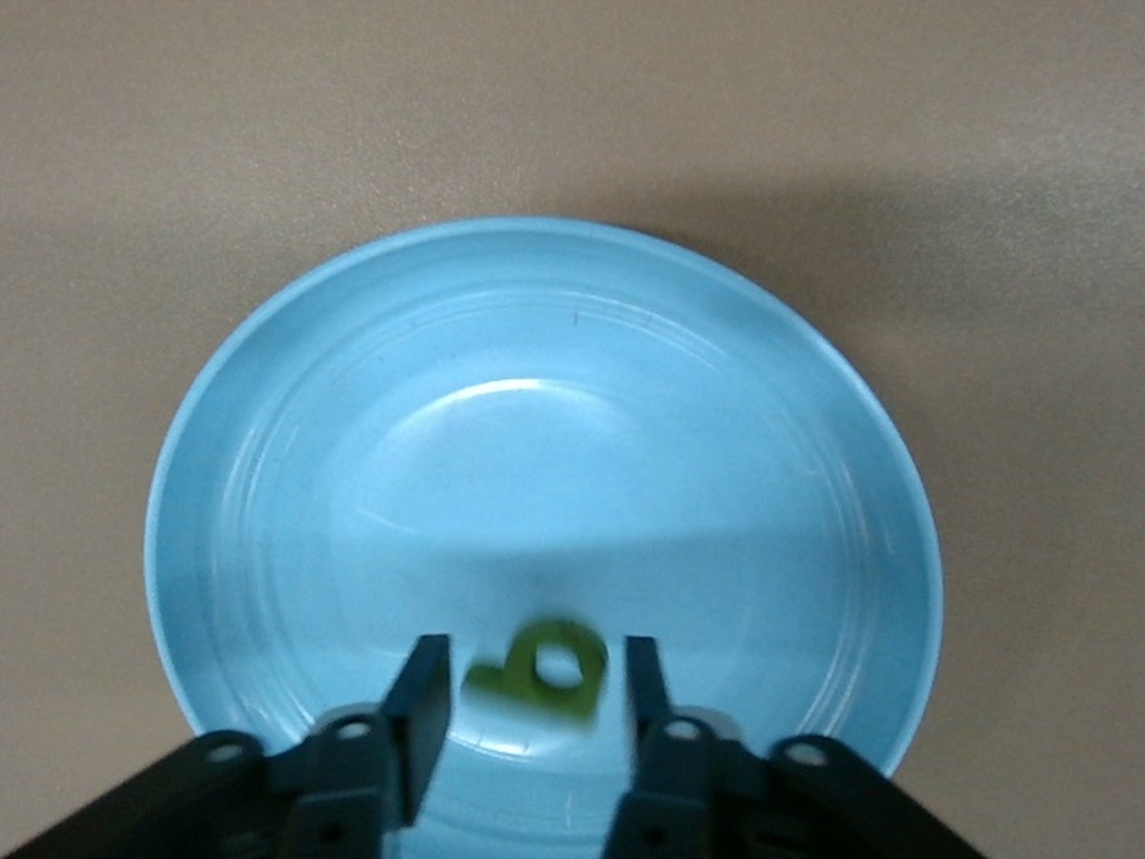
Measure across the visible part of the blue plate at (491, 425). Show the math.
True size: about 19.0 cm
Edges: (157, 641), (893, 431)
Size in the image = sqrt((893 - 157)^2 + (641 - 431)^2) = 765 px
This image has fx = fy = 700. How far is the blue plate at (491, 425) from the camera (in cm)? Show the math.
Depth = focal length * true size / size in the image = 700 * 19.0 / 765 = 17.4 cm
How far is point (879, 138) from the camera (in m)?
0.160
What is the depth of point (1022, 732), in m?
0.198
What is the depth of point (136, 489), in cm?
20.0
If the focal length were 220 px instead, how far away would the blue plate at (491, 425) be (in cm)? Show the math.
Depth = focal length * true size / size in the image = 220 * 19.0 / 765 = 5.5 cm
